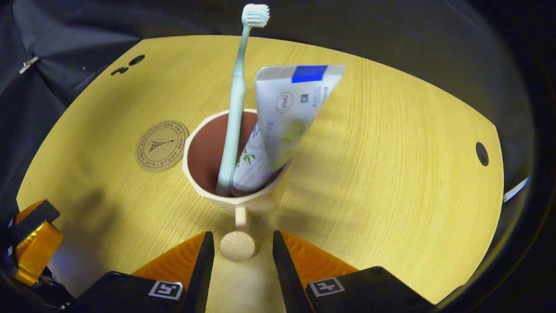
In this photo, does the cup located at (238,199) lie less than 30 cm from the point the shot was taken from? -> yes
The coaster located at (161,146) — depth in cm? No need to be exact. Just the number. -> 25
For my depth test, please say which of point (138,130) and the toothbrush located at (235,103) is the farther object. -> point (138,130)
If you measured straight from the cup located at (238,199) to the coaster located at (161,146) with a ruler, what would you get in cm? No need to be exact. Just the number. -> 20
